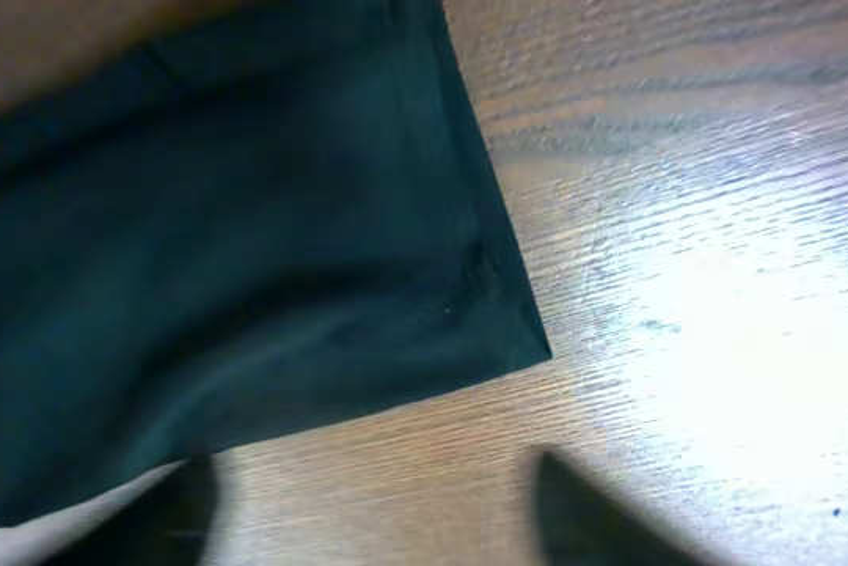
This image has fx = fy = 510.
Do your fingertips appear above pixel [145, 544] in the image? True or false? True.
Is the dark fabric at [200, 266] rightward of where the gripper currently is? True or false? False.
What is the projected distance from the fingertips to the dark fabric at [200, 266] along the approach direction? Estimated 75 mm.
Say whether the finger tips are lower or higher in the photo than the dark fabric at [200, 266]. The finger tips are lower in the photo.
